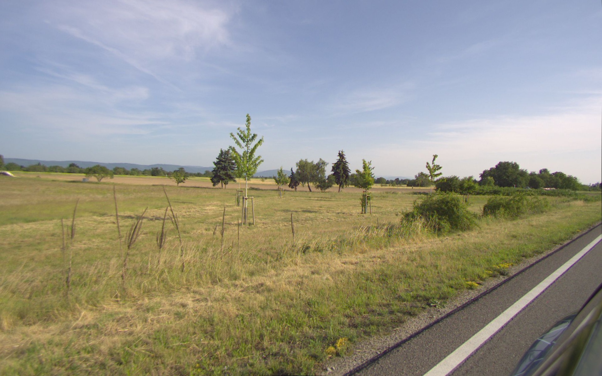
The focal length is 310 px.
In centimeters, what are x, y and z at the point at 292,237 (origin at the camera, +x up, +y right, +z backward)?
(-219, -19, -1324)

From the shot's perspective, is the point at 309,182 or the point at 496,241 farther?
the point at 309,182

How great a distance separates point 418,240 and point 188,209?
17246 millimetres

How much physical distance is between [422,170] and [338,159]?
4121cm

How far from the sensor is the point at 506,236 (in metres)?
9.74

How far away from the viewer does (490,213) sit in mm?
19793

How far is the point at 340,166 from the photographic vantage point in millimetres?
70007

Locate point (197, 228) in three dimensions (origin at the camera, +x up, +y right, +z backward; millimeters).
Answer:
(-1954, -4575, -14242)

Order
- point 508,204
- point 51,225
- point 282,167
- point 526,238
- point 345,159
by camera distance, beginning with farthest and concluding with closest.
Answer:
point 345,159 > point 282,167 > point 508,204 > point 51,225 > point 526,238

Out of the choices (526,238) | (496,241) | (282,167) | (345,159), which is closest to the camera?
(496,241)

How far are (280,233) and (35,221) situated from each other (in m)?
12.0

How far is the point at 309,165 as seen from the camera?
69.1 meters

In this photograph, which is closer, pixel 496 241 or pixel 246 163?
pixel 496 241

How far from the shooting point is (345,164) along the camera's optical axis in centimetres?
7106

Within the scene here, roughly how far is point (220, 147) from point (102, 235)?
220 ft

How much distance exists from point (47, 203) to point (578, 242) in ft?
93.8

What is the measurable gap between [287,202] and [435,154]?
51.1 ft

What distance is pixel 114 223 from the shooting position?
16.0 m

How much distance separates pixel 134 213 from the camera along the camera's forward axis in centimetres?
1990

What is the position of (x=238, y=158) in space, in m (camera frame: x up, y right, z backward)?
(1.28, -2.99, -15.98)

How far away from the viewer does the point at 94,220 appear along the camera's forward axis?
1660cm

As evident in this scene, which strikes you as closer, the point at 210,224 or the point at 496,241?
the point at 496,241

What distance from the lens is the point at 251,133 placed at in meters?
16.5
